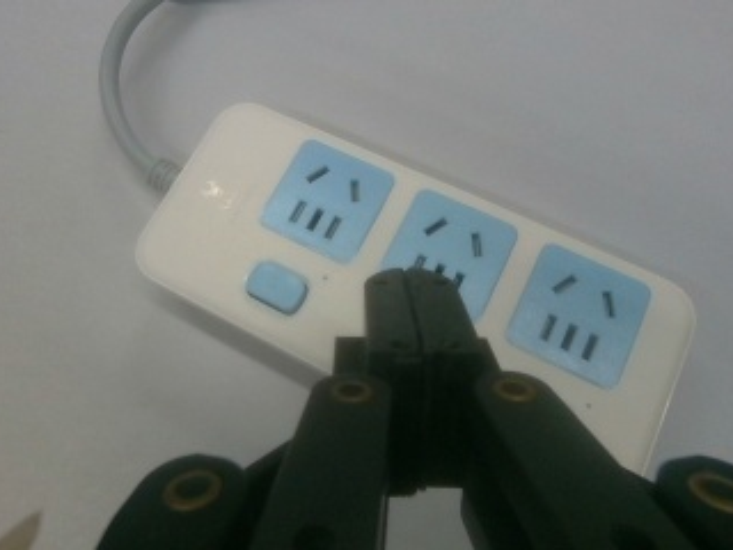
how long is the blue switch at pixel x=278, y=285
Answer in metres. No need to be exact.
0.02 m.
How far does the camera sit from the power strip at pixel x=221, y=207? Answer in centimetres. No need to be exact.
16 cm.
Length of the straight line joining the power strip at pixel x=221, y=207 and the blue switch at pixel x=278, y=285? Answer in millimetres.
33 mm.
